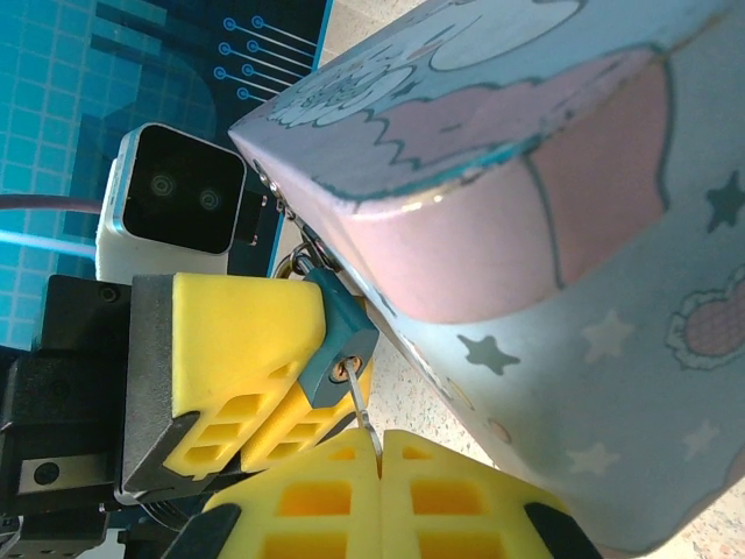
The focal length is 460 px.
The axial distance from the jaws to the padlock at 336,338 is 1.7 cm.
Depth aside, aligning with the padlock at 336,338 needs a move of 1.0 cm left and 1.7 cm up.
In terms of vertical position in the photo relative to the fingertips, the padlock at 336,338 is further up.
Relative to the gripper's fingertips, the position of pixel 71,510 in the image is lower.
